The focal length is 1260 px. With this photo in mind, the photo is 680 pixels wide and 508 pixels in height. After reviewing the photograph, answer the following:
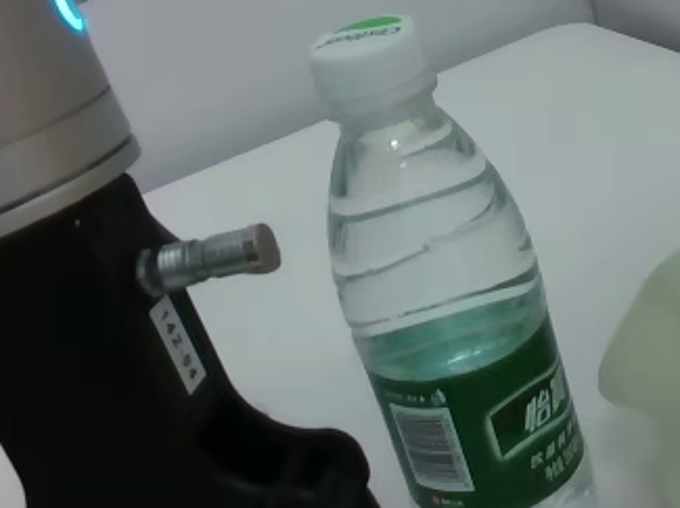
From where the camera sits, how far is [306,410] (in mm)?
531

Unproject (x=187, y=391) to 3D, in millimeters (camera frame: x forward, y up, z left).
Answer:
(281, -30, 33)

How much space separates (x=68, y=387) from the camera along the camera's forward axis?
0.277 meters

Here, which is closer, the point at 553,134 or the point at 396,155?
the point at 396,155

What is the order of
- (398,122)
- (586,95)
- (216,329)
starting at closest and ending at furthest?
(398,122)
(216,329)
(586,95)

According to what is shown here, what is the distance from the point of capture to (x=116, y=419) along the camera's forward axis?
278 millimetres

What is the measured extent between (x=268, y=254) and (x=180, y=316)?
0.027 meters

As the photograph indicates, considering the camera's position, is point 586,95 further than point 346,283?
Yes

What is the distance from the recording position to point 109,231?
269 mm

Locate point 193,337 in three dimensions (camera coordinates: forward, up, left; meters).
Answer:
(0.290, -0.019, 0.033)

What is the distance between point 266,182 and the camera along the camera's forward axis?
771 mm

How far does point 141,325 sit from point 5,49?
2.45 inches

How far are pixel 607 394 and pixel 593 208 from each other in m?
0.250

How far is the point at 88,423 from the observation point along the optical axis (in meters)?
0.280

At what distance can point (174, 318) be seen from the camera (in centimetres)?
28.5

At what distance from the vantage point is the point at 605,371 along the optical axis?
0.393 m

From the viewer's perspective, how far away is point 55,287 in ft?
0.877

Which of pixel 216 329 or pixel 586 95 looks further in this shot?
pixel 586 95

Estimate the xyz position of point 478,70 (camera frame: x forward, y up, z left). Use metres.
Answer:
(0.839, 0.123, -0.092)

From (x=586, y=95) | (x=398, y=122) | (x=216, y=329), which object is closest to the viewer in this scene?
(x=398, y=122)

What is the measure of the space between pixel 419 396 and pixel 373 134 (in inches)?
3.10

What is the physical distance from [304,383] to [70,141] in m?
0.304

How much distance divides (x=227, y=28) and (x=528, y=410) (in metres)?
0.506
